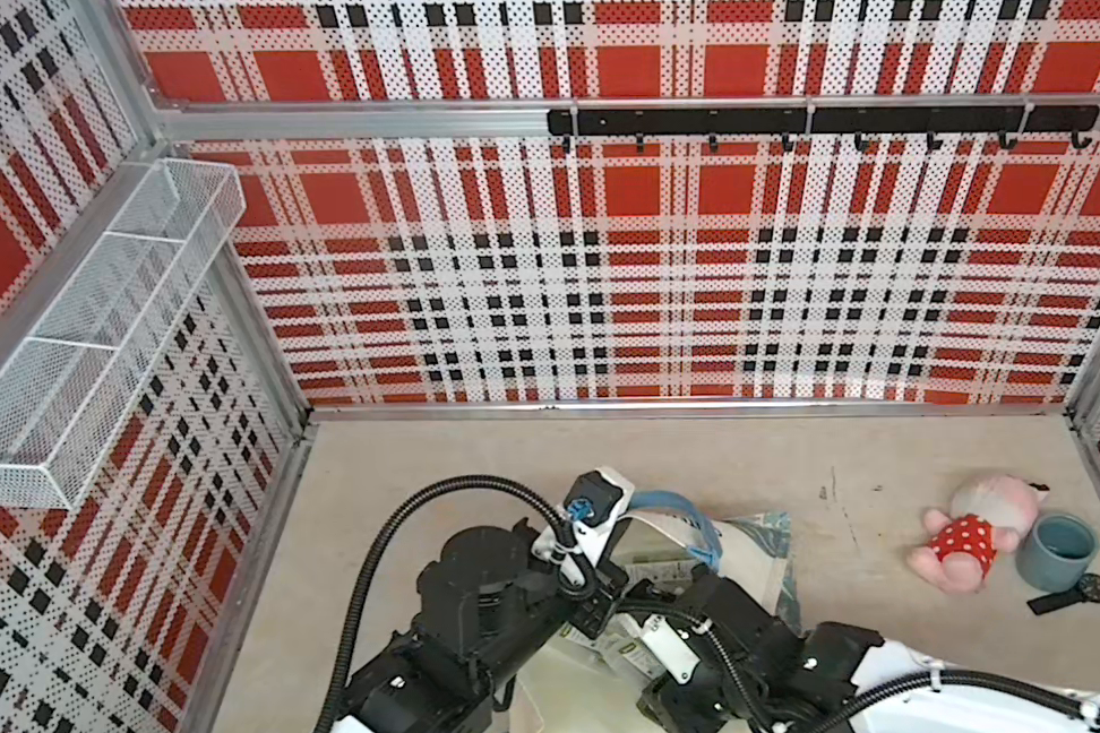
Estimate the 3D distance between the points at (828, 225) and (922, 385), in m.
0.331
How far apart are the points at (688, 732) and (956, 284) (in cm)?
74.3
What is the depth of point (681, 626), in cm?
63.6
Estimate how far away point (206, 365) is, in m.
1.050
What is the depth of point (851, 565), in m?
1.071
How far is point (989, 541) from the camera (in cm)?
100.1
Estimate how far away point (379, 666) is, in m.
0.559
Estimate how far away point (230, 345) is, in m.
1.113
